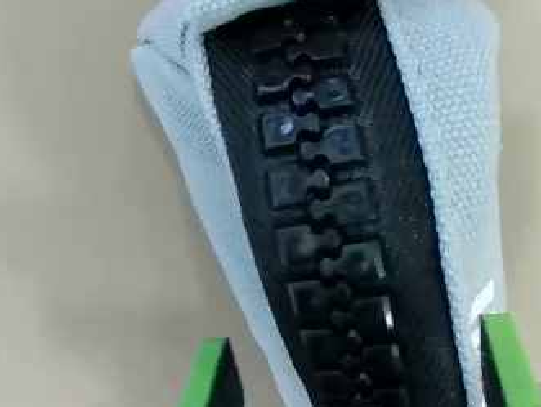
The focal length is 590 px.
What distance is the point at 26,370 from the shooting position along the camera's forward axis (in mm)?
210

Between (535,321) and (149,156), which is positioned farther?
(535,321)

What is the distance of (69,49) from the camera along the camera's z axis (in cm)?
15.5

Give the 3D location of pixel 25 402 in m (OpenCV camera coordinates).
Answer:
(-0.100, 0.081, 0.218)

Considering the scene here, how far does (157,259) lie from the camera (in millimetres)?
184

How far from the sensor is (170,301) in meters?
0.192

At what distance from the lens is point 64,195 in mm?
175

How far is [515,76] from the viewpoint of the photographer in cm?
15.5

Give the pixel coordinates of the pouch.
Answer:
[460,116]

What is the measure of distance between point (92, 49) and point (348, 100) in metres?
0.093

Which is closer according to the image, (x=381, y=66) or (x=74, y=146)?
(x=381, y=66)

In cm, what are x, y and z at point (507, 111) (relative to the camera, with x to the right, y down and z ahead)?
(6.8, -2.6, 16.0)

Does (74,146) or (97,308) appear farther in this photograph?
(97,308)

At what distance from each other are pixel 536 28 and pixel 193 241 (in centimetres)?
11.9

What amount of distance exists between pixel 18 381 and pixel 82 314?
5.0 cm

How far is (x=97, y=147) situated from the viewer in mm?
168

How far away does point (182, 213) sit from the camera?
0.580 ft

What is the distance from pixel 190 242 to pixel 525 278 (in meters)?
0.111
